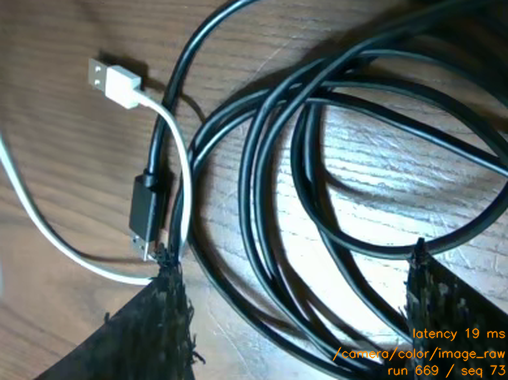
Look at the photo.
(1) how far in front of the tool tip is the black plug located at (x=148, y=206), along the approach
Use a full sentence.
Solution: Along where the gripper points, the separation between its tips and the black plug located at (x=148, y=206) is 8.1 cm.
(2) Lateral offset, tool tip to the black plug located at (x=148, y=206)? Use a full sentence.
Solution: With respect to the gripper tips, the lateral displacement of the black plug located at (x=148, y=206) is 5.8 cm to the left.
